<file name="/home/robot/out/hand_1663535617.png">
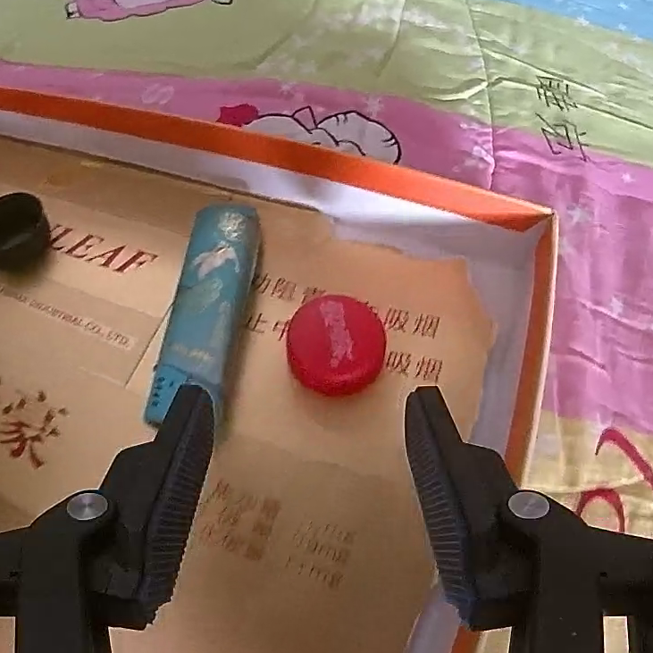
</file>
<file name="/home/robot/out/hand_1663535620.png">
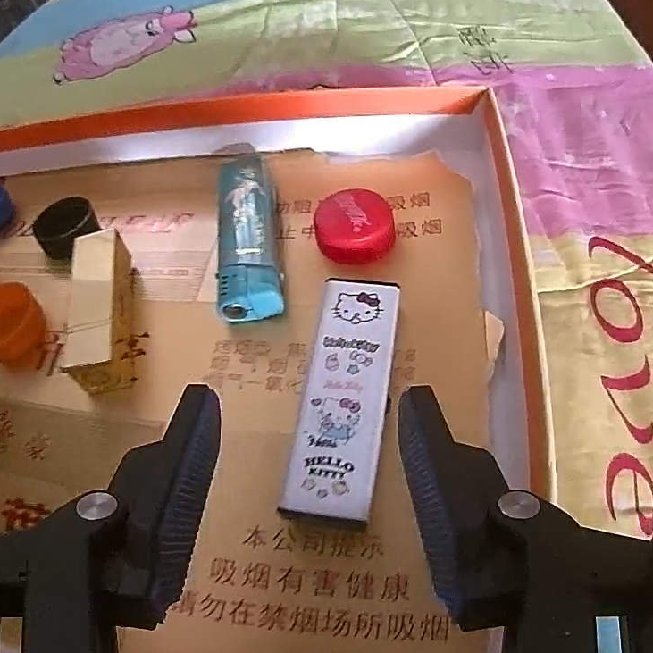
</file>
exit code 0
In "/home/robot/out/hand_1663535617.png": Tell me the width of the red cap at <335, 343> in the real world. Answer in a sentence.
To grasp the red cap at <335, 343>, the gripper must open about 3.0 centimetres.
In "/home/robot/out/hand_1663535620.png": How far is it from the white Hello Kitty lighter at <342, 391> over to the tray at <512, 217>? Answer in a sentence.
The 3D distance between the white Hello Kitty lighter at <342, 391> and the tray at <512, 217> comes to 7.9 centimetres.
